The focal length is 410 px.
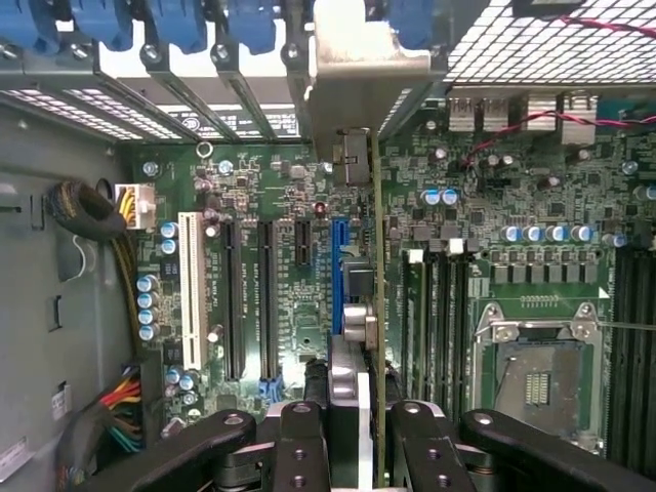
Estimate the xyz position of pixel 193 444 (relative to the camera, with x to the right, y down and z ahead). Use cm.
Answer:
(-2.9, 4.2, 8.8)

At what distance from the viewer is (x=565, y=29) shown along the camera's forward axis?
13.1cm

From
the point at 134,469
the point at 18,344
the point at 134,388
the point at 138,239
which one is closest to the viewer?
the point at 134,469

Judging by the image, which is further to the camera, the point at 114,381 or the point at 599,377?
the point at 599,377

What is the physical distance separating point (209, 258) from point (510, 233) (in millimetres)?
168

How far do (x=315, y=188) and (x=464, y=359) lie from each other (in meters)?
0.130

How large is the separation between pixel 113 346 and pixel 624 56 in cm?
26.7

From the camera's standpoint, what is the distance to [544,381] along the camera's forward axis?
0.771 feet

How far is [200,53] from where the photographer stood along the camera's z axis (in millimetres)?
115

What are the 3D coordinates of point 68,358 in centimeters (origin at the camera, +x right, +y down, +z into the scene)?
(-11.6, 4.8, 17.8)

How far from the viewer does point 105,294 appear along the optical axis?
20.7 cm

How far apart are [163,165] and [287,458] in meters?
0.188

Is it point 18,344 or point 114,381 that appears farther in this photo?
point 114,381

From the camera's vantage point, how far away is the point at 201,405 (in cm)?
23.3

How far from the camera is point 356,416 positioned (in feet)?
0.356

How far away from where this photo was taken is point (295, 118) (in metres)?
0.177

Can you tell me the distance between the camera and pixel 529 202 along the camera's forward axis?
228 mm

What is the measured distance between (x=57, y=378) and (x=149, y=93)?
126 millimetres

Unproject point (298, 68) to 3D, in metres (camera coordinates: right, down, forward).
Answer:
(-0.008, -0.054, 0.119)

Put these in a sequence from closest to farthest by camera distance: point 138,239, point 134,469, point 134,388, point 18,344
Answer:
point 134,469, point 18,344, point 134,388, point 138,239

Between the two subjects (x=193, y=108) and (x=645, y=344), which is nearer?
(x=193, y=108)

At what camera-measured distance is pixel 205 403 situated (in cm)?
23.3

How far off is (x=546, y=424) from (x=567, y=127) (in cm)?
16.8
